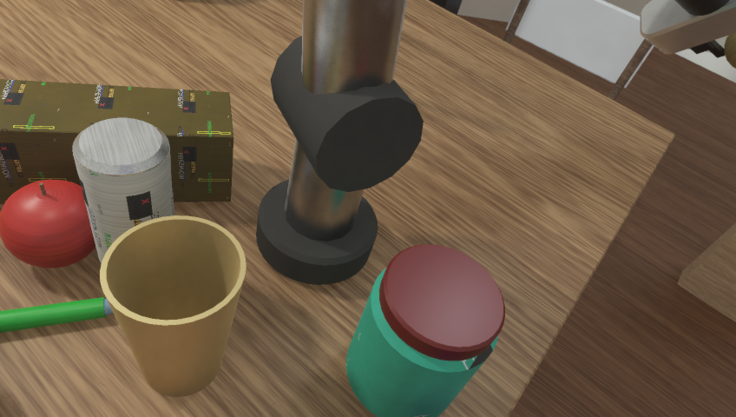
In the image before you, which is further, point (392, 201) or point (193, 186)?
point (392, 201)

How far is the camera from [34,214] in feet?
1.098

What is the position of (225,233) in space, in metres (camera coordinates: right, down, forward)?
(-0.086, 0.015, 0.294)

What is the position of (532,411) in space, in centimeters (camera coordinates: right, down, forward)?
(47.3, 58.3, 140.9)

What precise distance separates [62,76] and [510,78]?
0.613m

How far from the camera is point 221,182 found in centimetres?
44.1

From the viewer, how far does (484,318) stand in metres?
0.296

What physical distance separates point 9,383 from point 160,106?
228mm

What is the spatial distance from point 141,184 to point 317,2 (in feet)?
0.485

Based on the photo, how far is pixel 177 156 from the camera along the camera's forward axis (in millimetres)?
409

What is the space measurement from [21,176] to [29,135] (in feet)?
0.146

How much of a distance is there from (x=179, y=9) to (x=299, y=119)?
482 millimetres

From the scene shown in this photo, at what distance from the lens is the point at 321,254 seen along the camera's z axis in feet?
1.303

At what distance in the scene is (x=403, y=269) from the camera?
0.308 meters

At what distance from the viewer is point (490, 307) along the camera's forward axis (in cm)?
30.3

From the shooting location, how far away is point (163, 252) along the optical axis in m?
0.305

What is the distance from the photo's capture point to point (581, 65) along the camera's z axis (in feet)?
5.086

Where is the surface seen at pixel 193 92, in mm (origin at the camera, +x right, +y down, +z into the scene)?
(-155, -103, 438)

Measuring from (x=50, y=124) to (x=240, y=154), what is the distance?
177mm

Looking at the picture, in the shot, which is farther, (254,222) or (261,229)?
(254,222)

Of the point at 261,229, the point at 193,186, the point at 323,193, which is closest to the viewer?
the point at 323,193

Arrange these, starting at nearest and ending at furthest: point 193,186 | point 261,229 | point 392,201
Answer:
point 261,229 < point 193,186 < point 392,201

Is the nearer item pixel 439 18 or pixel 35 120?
pixel 35 120
